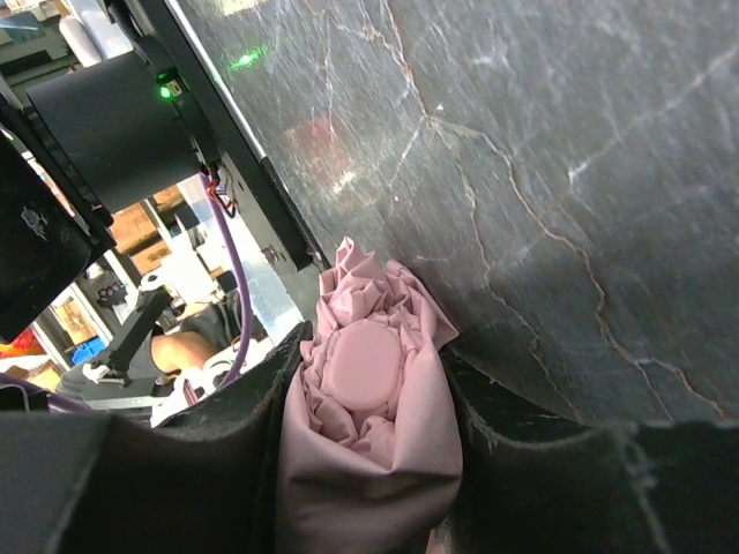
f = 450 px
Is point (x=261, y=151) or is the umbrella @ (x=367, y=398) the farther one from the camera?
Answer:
point (x=261, y=151)
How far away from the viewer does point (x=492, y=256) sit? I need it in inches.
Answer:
approx. 3.7in
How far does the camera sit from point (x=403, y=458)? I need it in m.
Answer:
approx. 0.085m
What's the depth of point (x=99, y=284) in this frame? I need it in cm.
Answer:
approx. 405.8cm
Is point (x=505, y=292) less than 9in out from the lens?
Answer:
yes
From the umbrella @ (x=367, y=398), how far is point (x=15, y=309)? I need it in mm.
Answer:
approx. 168mm
